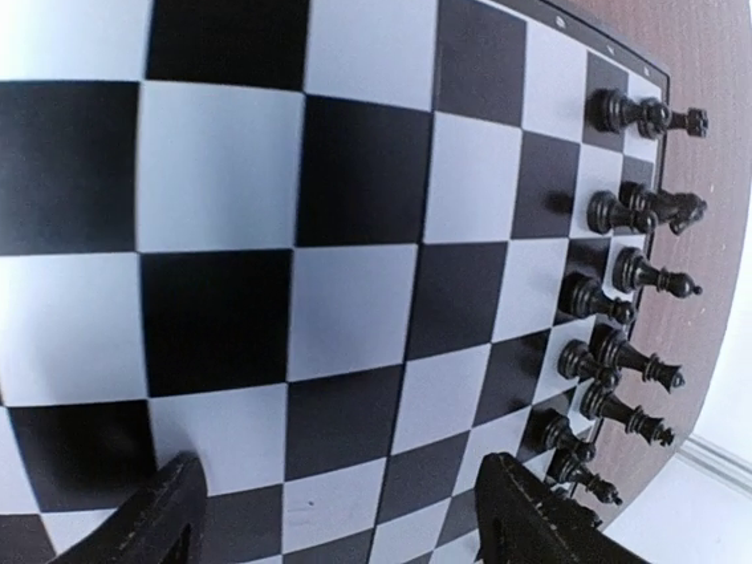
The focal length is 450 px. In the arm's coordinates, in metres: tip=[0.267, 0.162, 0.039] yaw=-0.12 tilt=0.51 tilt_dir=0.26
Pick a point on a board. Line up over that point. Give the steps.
Board: at (250, 186)
Going straight down, the gripper lands at: (311, 445)
Error right in the image: about -0.011 m
Error up in the image: about 0.065 m
Image right, in the arm's axes = (cos(yaw), sin(yaw)) = (cos(-0.12), sin(-0.12)) = (0.993, -0.120)
Image up, in the arm's axes = (-sin(yaw), cos(yaw)) = (0.120, 0.993)
Move = error right * image right + error up * image up = -0.011 * (0.993, -0.120) + 0.065 * (0.120, 0.993) = (-0.003, 0.066) m
Goal = tip + move = (0.267, 0.162) + (-0.003, 0.066) = (0.264, 0.228) m
Distance to move = sqrt((-0.003)^2 + 0.066^2) = 0.066 m
Lined up to begin with (within 0.02 m)? 0.066 >= 0.02, so no
